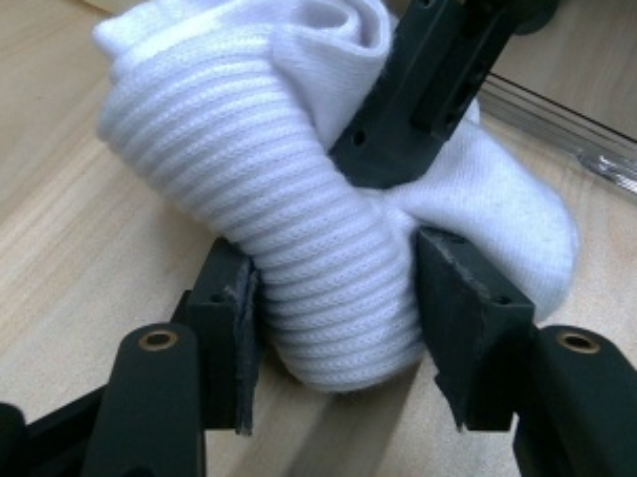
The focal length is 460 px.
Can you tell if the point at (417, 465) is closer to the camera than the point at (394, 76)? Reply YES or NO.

NO.

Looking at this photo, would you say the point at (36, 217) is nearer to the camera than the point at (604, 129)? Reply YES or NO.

YES.

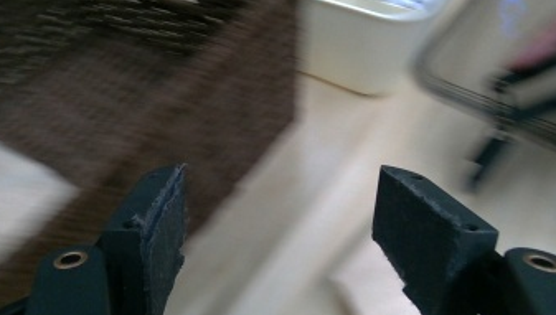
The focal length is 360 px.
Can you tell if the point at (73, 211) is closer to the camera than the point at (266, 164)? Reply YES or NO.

YES.

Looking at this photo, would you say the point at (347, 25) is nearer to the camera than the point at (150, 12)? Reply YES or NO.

YES.

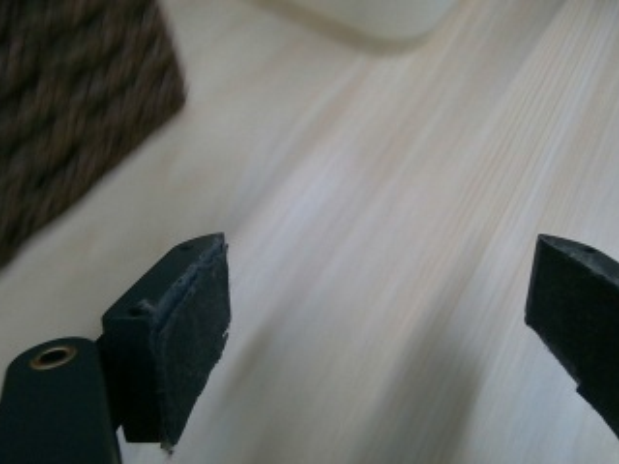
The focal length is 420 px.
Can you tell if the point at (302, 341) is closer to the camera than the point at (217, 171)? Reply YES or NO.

YES.

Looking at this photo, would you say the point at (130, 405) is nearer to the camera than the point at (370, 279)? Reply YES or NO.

YES.

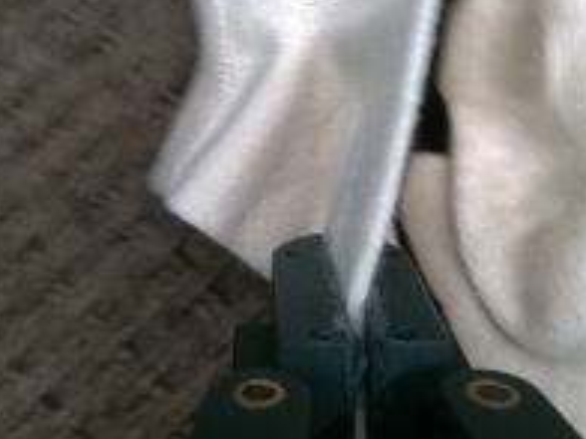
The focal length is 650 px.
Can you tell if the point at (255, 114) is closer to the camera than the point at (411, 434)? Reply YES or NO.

NO.

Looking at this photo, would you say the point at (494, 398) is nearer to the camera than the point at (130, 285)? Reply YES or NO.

YES.

